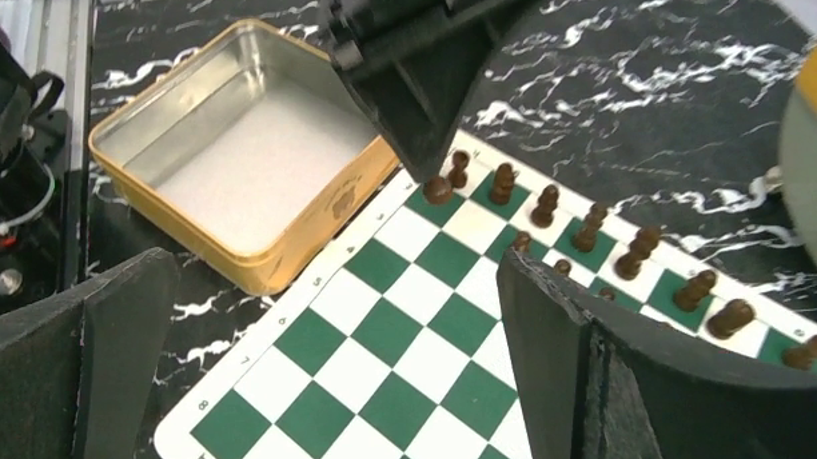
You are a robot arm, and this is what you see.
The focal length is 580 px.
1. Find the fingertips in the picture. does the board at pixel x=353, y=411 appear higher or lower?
Lower
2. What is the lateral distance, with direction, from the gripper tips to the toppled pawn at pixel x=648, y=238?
Right by 19.8 cm
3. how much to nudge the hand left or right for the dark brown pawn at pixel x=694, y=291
Right by 23.1 cm
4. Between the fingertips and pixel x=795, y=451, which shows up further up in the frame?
The fingertips
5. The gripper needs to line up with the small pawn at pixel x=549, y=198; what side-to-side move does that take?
Right by 14.4 cm
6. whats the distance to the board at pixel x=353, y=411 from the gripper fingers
24.7 cm
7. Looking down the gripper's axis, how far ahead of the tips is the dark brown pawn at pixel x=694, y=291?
11.2 cm
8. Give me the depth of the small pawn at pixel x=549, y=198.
41.9 cm
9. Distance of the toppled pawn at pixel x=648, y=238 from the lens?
38.2 cm
